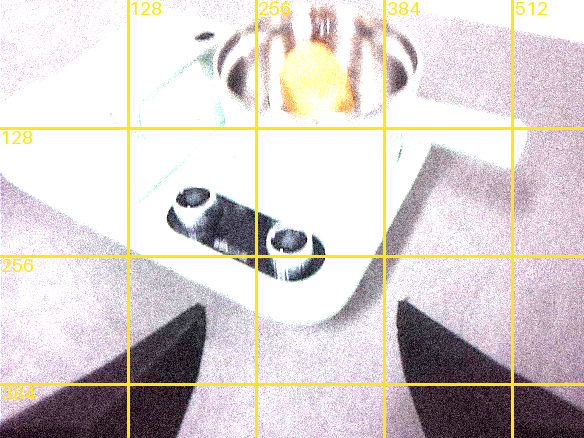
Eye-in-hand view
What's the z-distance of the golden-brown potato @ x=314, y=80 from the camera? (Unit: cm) Approx. 30 centimetres.
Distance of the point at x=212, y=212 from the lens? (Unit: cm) Approx. 31 centimetres.
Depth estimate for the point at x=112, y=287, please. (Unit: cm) Approx. 35 centimetres.
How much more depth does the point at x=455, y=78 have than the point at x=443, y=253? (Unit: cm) Approx. 16 centimetres.
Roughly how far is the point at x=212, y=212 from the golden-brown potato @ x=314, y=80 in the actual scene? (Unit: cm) Approx. 12 centimetres.
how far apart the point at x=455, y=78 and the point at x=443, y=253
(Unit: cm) Approx. 27 centimetres.
